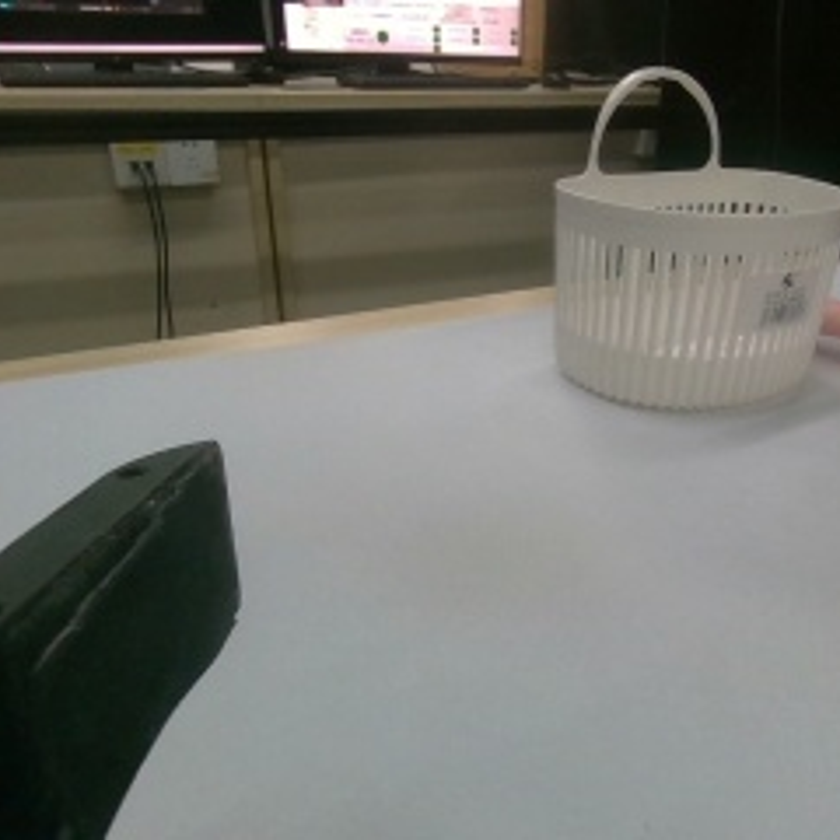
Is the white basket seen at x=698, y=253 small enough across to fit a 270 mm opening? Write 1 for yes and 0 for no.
1
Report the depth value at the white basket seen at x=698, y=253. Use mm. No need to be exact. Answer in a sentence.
In this image, the depth of the white basket seen at x=698, y=253 is roughly 340 mm.
